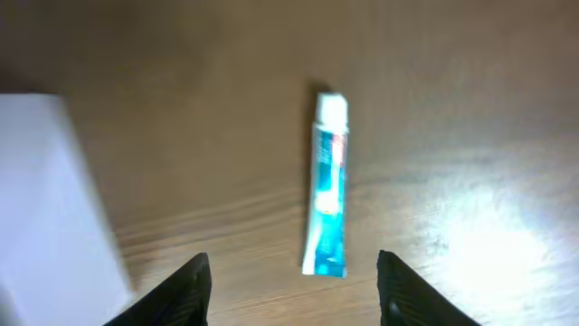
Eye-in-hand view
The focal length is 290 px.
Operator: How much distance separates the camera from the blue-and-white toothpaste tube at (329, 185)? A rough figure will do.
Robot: 21 centimetres
